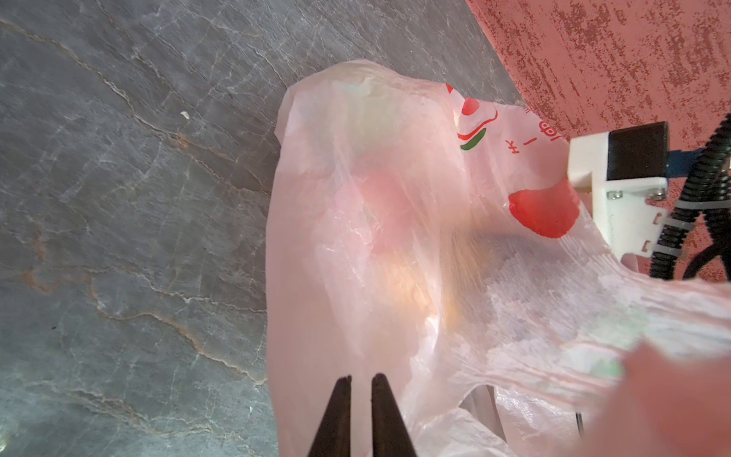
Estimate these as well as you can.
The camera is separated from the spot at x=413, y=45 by 36.8 cm.
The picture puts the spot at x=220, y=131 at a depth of 20.7 cm.
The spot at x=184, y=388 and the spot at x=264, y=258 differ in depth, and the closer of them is the spot at x=184, y=388.
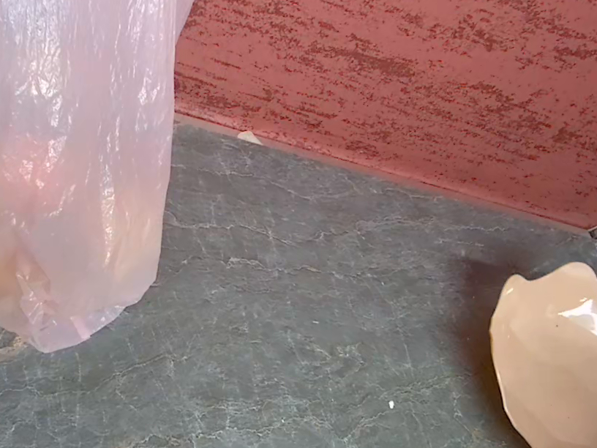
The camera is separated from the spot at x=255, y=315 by 47.9 cm.
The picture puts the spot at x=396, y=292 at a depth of 60.3 cm.
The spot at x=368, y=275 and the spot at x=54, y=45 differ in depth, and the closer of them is the spot at x=54, y=45.
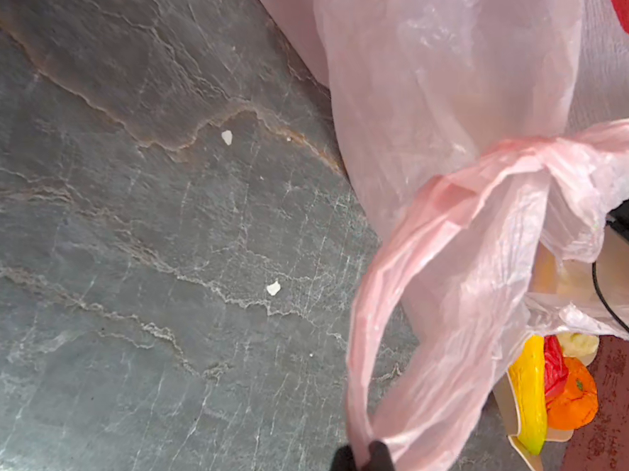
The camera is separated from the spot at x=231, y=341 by 24.7 cm.
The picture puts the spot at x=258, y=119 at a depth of 23.7 cm.
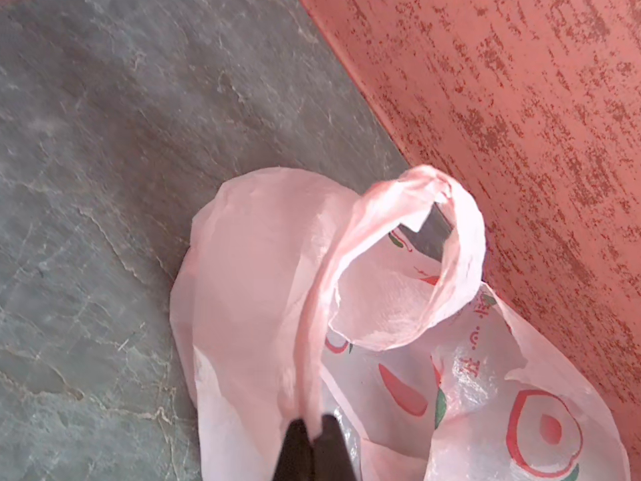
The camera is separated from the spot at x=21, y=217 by 29.7 cm.
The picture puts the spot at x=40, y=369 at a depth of 28.9 cm.
